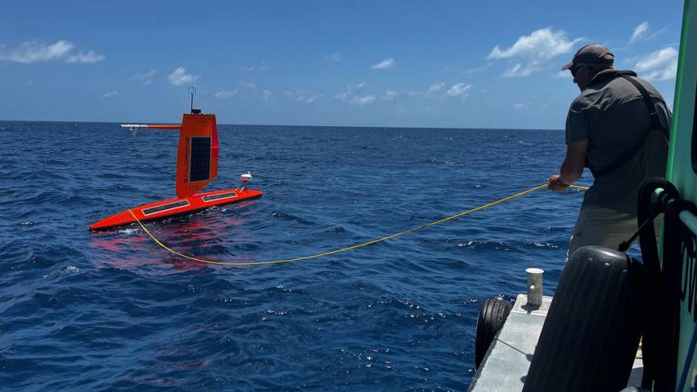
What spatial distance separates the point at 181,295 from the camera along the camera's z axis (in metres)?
8.71

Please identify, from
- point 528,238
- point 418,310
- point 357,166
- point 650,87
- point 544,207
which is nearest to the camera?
point 650,87

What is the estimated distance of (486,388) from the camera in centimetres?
379

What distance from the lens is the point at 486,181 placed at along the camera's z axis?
2559cm

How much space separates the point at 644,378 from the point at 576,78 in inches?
88.5

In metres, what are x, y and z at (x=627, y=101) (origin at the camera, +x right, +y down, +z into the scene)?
(1.74, -0.59, 3.55)

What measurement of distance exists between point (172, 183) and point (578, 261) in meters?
22.8

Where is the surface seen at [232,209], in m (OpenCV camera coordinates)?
(-3.30, 0.39, 16.40)

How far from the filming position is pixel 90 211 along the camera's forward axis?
15.8 metres

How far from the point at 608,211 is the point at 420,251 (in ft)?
25.2

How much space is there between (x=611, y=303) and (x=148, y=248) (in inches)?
422

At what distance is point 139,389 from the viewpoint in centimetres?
572

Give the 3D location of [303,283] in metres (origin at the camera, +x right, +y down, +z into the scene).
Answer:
(-0.72, 1.40, 9.21)

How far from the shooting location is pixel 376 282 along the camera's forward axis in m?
9.21

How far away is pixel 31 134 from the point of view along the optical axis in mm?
75022

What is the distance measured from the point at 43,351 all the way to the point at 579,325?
6.37 metres

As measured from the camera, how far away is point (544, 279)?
29.7 ft

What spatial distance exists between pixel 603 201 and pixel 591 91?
74cm

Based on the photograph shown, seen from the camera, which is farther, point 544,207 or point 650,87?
point 544,207

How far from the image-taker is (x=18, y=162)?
29738 mm

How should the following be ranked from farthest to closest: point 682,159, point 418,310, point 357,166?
1. point 357,166
2. point 418,310
3. point 682,159

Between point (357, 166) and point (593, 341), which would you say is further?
point (357, 166)
